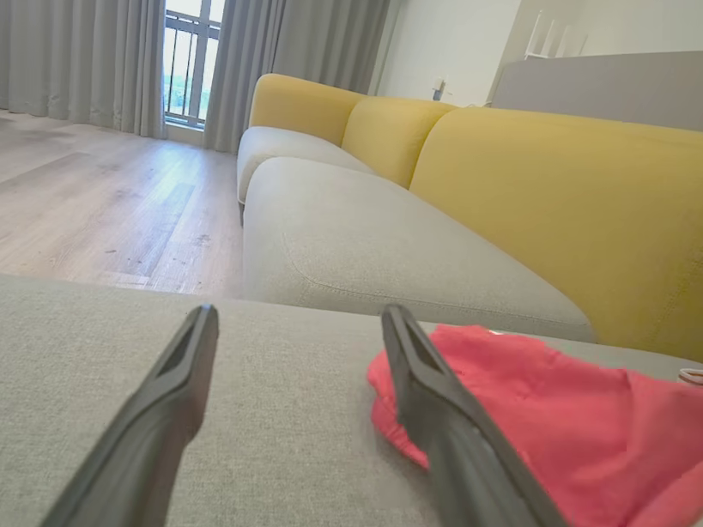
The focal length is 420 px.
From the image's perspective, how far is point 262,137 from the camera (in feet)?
6.770

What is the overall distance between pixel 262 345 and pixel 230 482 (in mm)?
133

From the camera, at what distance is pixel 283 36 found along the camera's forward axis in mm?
3274

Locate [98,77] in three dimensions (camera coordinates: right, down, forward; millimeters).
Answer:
(-1933, -1435, 3036)

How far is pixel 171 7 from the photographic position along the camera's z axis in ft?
10.350

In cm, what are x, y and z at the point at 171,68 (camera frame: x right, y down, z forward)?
(-145.7, -159.0, 330.3)

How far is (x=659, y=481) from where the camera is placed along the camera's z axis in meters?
0.211

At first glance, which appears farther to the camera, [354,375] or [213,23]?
[213,23]

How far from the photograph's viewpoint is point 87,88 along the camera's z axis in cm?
304.4

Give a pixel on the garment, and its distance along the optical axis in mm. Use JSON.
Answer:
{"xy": [572, 421], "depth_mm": 240}

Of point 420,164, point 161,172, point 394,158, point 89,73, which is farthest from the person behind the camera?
point 89,73

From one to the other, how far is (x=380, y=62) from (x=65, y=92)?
244.4 centimetres

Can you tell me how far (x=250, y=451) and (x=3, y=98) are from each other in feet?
12.917

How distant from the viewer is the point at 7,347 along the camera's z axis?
24.5cm

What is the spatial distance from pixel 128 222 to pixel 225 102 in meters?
2.183

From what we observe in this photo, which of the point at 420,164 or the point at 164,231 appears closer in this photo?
the point at 164,231

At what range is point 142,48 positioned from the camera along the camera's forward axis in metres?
3.053

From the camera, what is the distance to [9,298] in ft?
0.999
